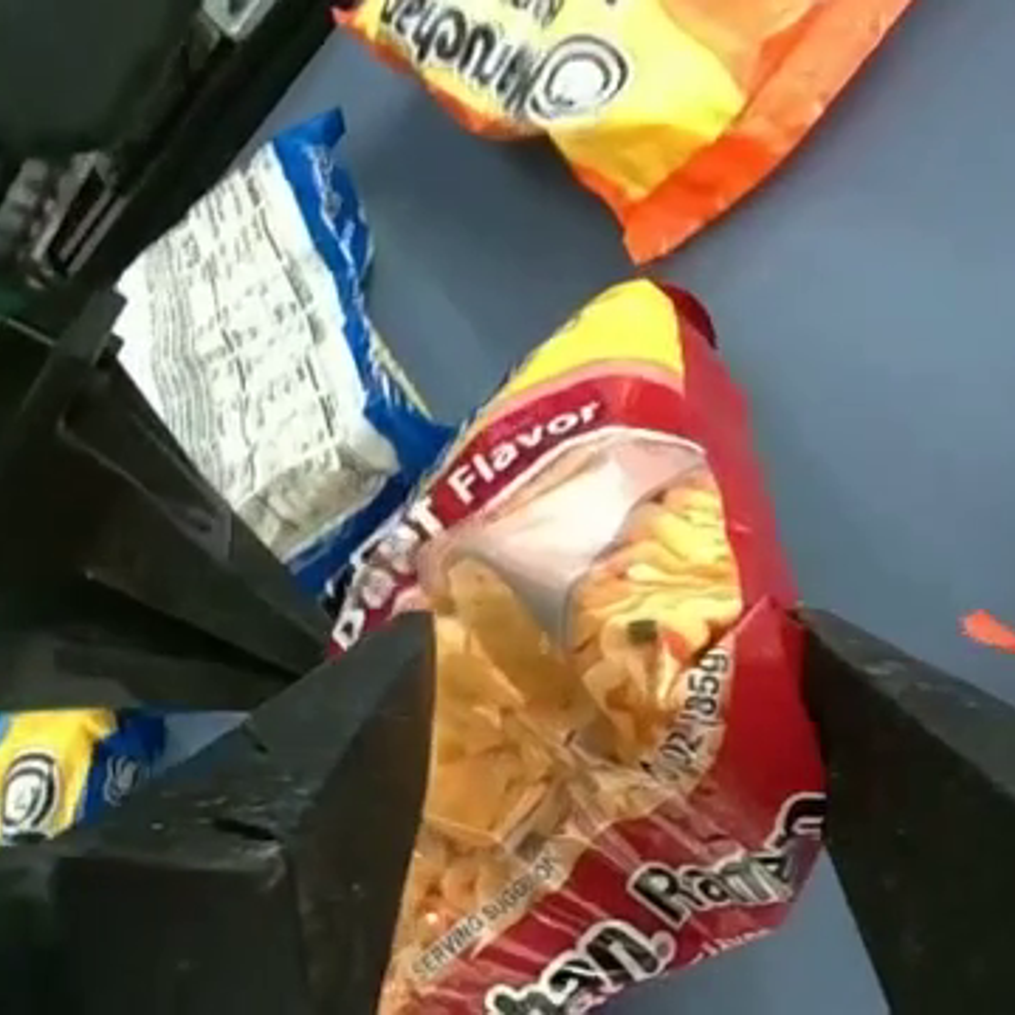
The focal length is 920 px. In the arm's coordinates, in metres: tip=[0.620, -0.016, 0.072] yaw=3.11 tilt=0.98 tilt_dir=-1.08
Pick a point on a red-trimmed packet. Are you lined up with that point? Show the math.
Red-trimmed packet: at (616, 850)
Where the gripper would land, going straight down: (633, 659)
Error right in the picture ≈ -0.002 m
Error up in the picture ≈ -0.021 m
Picture right, in the arm's axes = (cos(yaw), sin(yaw)) = (cos(3.11), sin(3.11)) = (-1.000, 0.032)
Picture up, in the arm's axes = (-sin(yaw), cos(yaw)) = (-0.032, -1.000)
Move = error right * picture right + error up * picture up = -0.002 * (-1.000, 0.032) + (-0.021) * (-0.032, -1.000) = (0.003, 0.021) m
Goal = tip + move = (0.620, -0.016) + (0.003, 0.021) = (0.623, 0.005) m
Distance to move = sqrt(0.003^2 + 0.021^2) = 0.021 m
Lined up (within 0.02 m)? 0.021 >= 0.02, so no
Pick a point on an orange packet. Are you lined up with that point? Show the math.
Orange packet: at (678, 88)
Where the gripper would land, going straight down: (633, 659)
Error right in the picture ≈ 0.002 m
Error up in the picture ≈ 0.113 m
Picture right, in the arm's axes = (cos(yaw), sin(yaw)) = (cos(3.11), sin(3.11)) = (-1.000, 0.032)
Picture up, in the arm's axes = (-sin(yaw), cos(yaw)) = (-0.032, -1.000)
Move = error right * picture right + error up * picture up = 0.002 * (-1.000, 0.032) + 0.113 * (-0.032, -1.000) = (-0.006, -0.113) m
Goal = tip + move = (0.620, -0.016) + (-0.006, -0.113) = (0.614, -0.129) m
Distance to move = sqrt((-0.006)^2 + (-0.113)^2) = 0.113 m
Lined up (within 0.02 m)? 0.113 >= 0.02, so no
